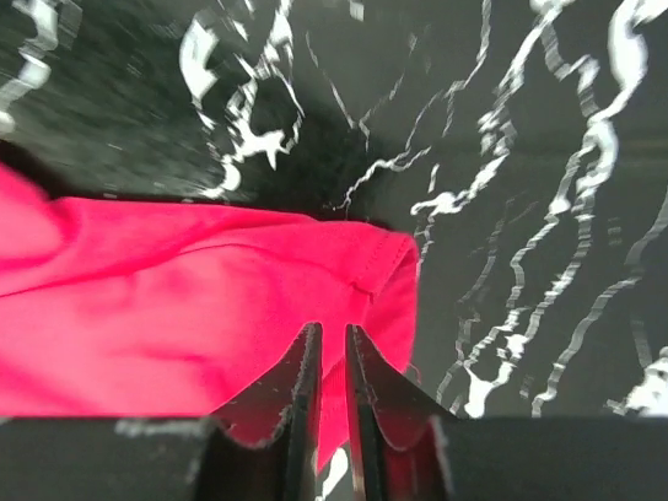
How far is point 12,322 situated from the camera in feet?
0.607

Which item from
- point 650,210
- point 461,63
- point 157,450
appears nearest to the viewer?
point 157,450

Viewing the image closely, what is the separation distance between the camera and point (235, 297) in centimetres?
19.4

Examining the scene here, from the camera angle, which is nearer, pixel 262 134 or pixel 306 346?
pixel 306 346

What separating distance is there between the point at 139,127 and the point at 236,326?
87 mm

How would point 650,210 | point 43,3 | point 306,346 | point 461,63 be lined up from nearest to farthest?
1. point 306,346
2. point 43,3
3. point 461,63
4. point 650,210

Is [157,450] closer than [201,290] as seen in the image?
Yes

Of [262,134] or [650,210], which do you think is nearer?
[262,134]

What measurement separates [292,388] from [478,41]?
17.3cm

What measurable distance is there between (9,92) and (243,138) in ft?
0.283

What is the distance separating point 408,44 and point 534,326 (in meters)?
0.144

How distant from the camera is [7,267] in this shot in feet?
0.580

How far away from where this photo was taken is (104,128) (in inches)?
7.36

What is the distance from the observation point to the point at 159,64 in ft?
0.609

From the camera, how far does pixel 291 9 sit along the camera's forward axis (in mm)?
189

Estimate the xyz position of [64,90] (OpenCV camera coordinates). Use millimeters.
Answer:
(-101, -60, 182)

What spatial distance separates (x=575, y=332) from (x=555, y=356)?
16mm

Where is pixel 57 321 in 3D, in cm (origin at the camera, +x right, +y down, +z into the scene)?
(-10.8, 2.8, 18.6)

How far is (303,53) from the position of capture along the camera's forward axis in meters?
0.193

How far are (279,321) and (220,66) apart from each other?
0.103 m

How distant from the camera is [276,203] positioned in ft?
0.666

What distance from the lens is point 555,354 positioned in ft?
0.789

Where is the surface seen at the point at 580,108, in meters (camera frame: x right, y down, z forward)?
(0.110, -0.064, 0.216)
